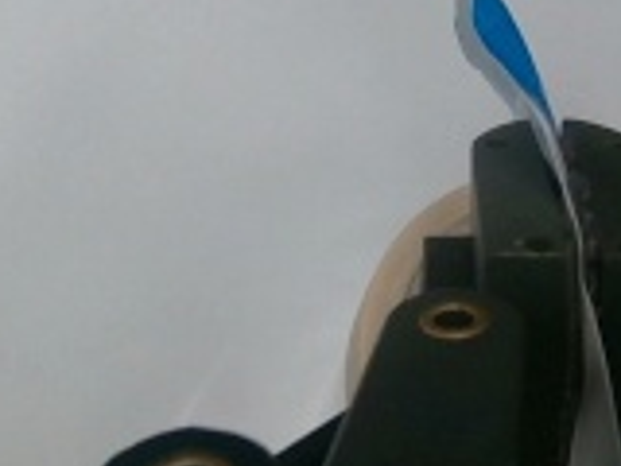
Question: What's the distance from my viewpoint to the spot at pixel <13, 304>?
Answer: approximately 9.7 inches

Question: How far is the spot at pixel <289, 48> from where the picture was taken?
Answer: approximately 11.4 inches

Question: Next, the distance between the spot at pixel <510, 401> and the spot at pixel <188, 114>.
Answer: approximately 8.7 inches

